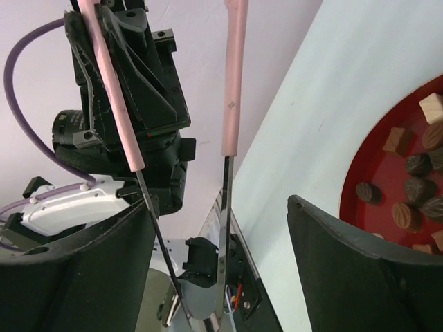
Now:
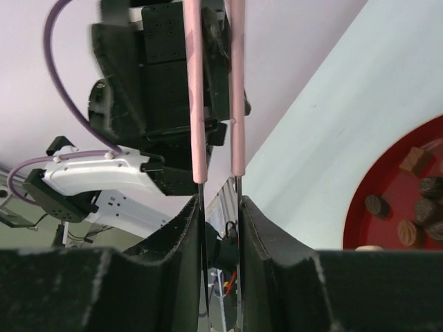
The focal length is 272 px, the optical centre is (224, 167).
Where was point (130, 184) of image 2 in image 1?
[111, 211]
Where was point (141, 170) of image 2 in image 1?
[117, 196]
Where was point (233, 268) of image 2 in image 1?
[238, 281]
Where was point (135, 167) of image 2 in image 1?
[111, 194]
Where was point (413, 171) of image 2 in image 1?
[397, 151]
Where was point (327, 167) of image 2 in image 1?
[314, 161]
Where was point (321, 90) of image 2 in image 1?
[296, 87]
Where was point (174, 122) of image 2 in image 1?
moved
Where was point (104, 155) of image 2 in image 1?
[80, 187]
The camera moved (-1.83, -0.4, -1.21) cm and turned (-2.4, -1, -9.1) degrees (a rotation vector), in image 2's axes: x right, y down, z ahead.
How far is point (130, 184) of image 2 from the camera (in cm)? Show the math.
In image 1: (111, 211)
Lens distortion: small
With the camera's turn undone = (111, 211) rotated by (2.4, 1, 9.1) degrees = (112, 181)
Disparity in x = 112 - 130 = -18 px
Pixels from centre = 112 - 224 = -112 px
Depth = (focal length * move right - pixels from centre * move ahead) / disparity = (272 * (-1.83) - (-112) * (-1.21)) / (-18) = (-497.76 - 135.52) / (-18) = -633.28 / (-18) = 35.2 cm
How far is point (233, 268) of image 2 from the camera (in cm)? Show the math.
In image 1: (238, 281)
Lens distortion: small
With the camera's turn undone = (238, 281) rotated by (2.4, 1, 9.1) degrees = (225, 269)
Disparity in x = 225 - 233 = -8 px, too small to triangulate
Depth by eye: about 60.2 cm
